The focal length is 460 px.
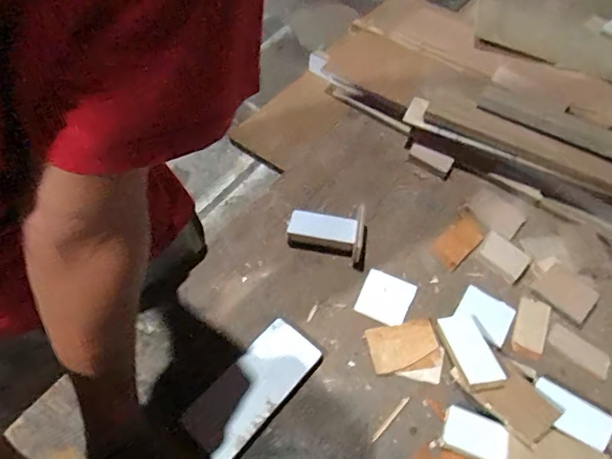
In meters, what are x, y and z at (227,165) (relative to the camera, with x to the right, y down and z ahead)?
(-0.289, -0.235, 1.699)

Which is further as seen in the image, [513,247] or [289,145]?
[289,145]

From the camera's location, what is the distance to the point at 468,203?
2.438 feet

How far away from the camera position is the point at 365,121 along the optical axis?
0.83 meters

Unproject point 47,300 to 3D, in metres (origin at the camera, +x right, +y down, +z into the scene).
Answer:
(-0.195, 0.054, 0.353)

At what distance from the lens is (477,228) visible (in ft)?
2.29

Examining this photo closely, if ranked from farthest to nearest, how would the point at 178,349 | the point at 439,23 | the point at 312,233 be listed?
the point at 439,23, the point at 312,233, the point at 178,349

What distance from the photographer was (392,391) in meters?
0.56

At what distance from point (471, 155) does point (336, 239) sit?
0.969ft

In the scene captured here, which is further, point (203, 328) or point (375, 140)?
point (375, 140)

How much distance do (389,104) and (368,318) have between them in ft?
1.39

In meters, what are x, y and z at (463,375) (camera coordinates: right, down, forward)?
(0.196, 0.181, 0.559)

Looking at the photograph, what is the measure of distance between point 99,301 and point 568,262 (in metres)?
0.64

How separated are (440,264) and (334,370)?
230 millimetres

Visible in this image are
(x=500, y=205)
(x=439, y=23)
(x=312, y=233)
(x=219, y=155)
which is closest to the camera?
(x=312, y=233)

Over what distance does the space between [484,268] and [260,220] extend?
1.119ft

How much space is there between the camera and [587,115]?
81.2 centimetres

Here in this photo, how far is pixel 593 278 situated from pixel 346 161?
1.370 feet

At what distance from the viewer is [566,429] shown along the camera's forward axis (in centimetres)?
53.4

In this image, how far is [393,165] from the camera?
2.528ft

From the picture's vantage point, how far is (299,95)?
86.6cm

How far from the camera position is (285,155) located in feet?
2.57

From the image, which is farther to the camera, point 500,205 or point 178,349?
point 500,205
